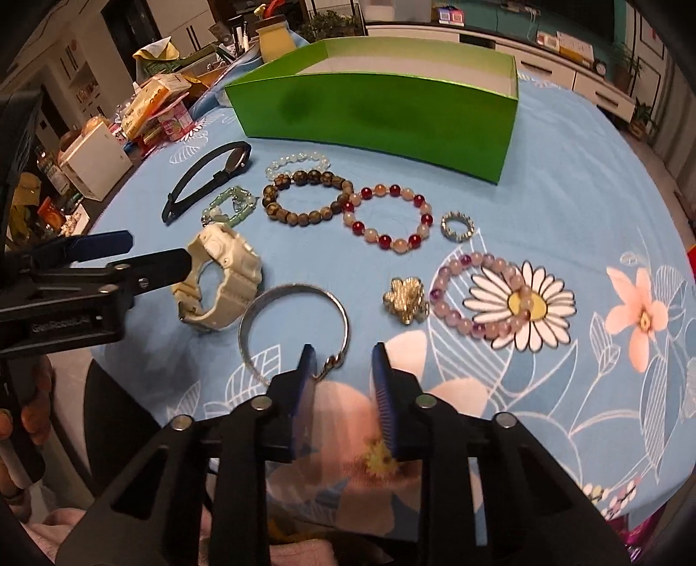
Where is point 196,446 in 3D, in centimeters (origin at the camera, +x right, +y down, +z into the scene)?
(-4.4, 4.9, 6.0)

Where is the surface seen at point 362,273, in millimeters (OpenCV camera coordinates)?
(11, -6, 153)

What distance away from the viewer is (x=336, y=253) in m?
0.163

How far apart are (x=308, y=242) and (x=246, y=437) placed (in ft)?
0.424

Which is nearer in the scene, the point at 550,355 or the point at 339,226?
the point at 550,355

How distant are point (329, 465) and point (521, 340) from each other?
116 millimetres

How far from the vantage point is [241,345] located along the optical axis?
5.45 inches

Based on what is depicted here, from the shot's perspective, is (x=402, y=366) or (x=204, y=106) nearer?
(x=402, y=366)

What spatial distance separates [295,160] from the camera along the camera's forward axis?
0.222 m

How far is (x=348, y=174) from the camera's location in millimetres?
199

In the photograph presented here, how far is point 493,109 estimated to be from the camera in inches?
4.87

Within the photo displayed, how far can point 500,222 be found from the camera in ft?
0.510

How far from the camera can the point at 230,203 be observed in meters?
0.209

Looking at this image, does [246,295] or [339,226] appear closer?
[246,295]

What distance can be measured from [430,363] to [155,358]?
17.4cm

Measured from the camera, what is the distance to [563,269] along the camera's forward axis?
13.1 cm

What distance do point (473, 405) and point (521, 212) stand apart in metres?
0.136

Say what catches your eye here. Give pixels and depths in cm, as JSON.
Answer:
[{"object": "green box", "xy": [379, 113], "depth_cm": 17.3}]
